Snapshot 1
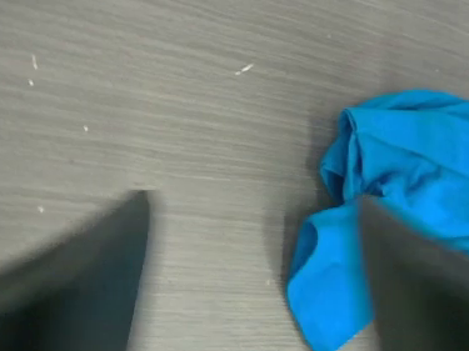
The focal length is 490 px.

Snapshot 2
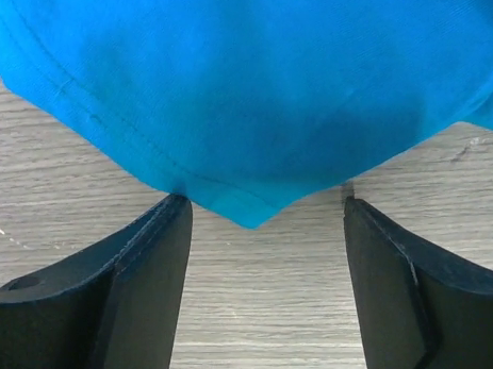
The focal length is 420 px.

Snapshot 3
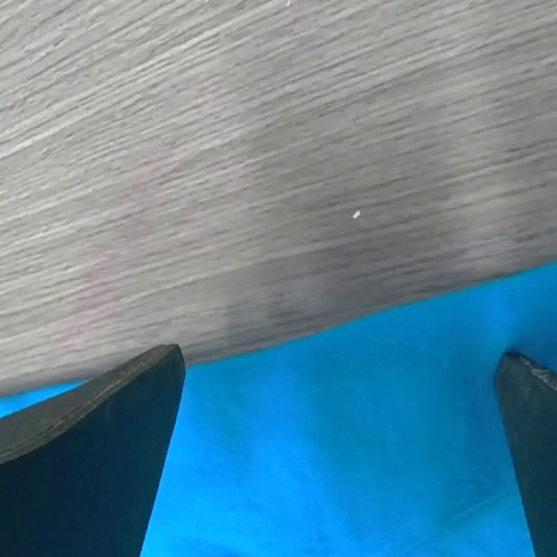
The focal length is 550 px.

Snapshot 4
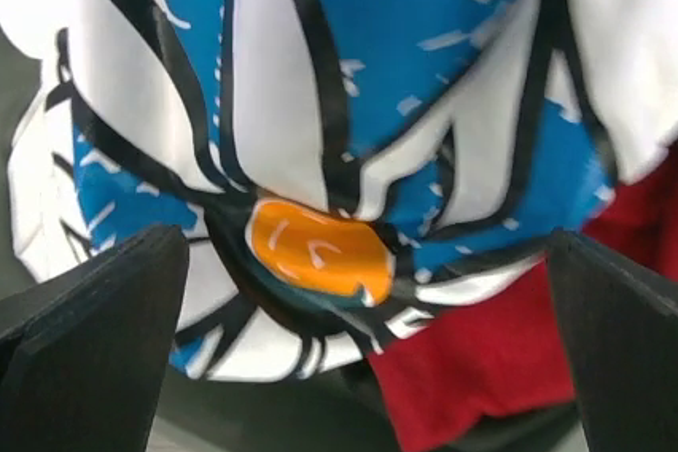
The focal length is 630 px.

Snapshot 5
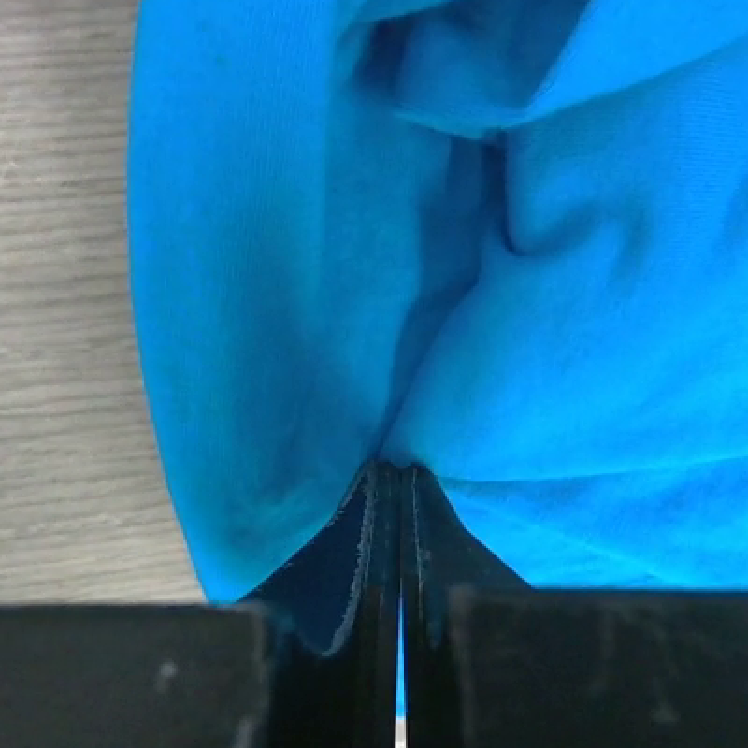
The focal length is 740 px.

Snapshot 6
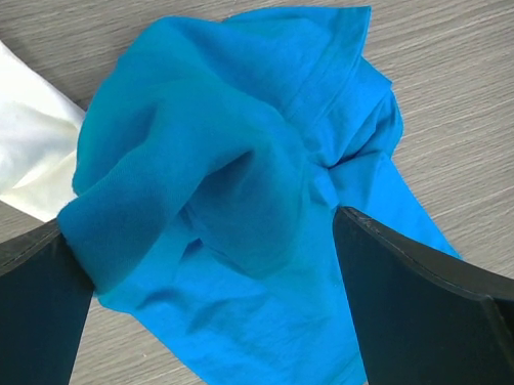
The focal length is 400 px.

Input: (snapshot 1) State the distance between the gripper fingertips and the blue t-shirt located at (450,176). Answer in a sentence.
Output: The gap from the gripper tips to the blue t-shirt located at (450,176) is around 16.9 inches.
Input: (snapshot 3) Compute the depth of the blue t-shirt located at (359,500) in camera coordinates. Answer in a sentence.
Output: The distance from the camera to the blue t-shirt located at (359,500) is 6.6 inches.
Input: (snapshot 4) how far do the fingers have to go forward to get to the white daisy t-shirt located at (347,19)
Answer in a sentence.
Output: Depth-wise, along the approach, the white daisy t-shirt located at (347,19) lies in front of the fingers by 1.4 inches.
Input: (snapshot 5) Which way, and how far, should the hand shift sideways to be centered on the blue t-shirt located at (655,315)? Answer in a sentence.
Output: Taken left-right from the claw, the blue t-shirt located at (655,315) is located 1.9 inches to the right.
